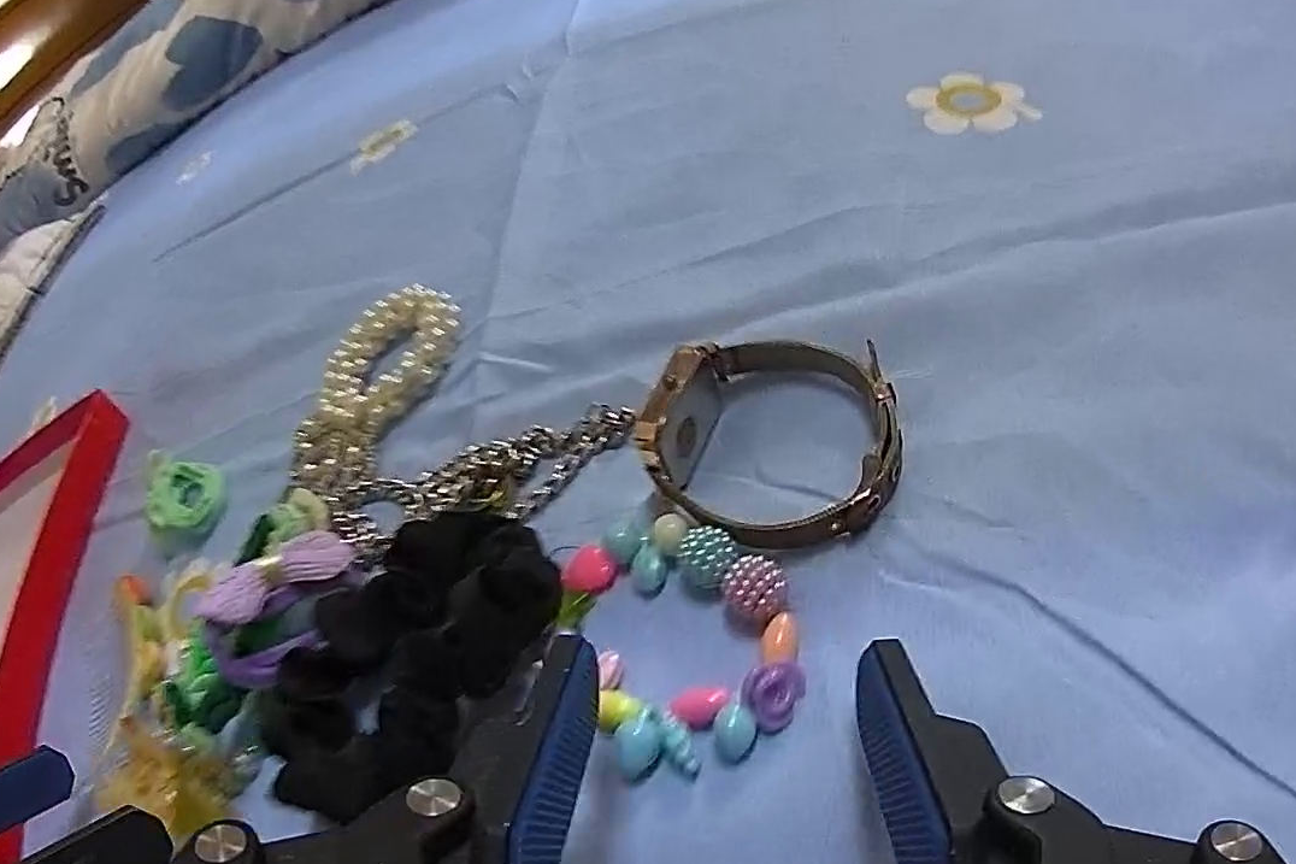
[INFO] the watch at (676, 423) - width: 0.061 m
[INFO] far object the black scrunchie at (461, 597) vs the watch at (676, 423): the watch
